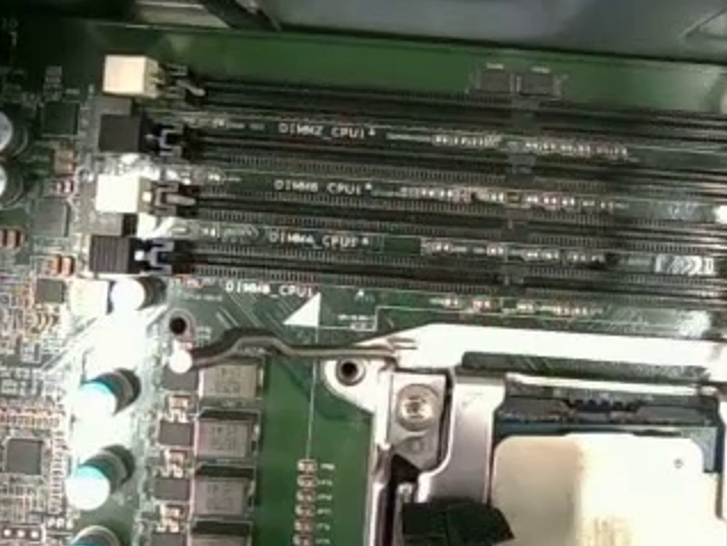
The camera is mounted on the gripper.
Tell me the distance from the viewpoint to point (597, 535). In meters, please. A rough figure will do. Leave out the unit.
0.17
What is the distance between the camera and point (193, 197) (meters)? A rough figure will do. Leave out the unit.
0.17
Give an estimate of the distance between point (666, 499) and point (360, 92). In meters, please. A rough figure will do. Leave out the unit.
0.09
How far is point (666, 499) from where the picture was taken (meters)? A rough figure will do. Leave out the unit.
0.16
If I drew a straight line from point (220, 375) to point (193, 197), how long would it be (meters)? A rough figure will do. Leave out the unit.
0.03
Let me know the depth of point (220, 375). In meters, please. A rough figure will do. Leave out the unit.
0.16
Along the viewing direction, how far away is point (657, 304) (meters)? A rough figure will do. Leave out the unit.
0.17
depth of point (611, 53)
In meters, please. A rough figure will do. Leave out the unit.
0.17
